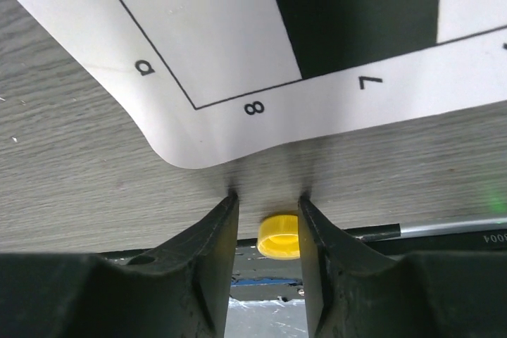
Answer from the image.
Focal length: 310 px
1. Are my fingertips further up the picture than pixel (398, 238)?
yes
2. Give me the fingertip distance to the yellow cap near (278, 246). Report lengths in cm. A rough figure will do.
3
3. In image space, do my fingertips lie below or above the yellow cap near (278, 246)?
above
